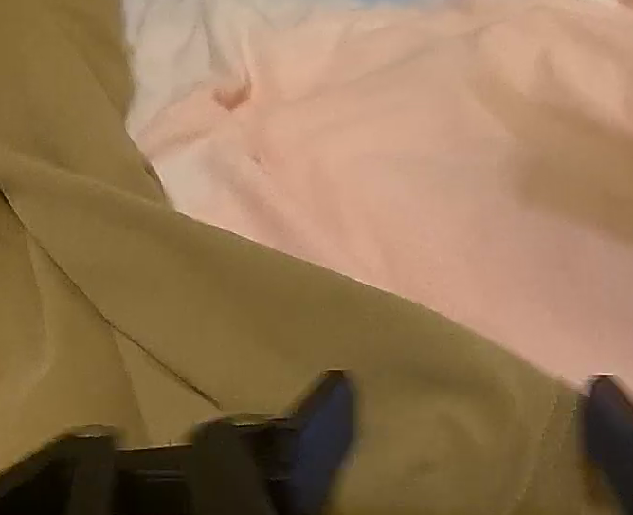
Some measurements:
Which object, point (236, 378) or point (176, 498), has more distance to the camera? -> Point (236, 378) is the more distant one.
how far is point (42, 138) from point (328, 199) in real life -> approx 11.4 centimeters
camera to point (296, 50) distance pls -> Somewhere near 29.5 centimeters.
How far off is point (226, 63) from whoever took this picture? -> It's 29.6 centimeters away.
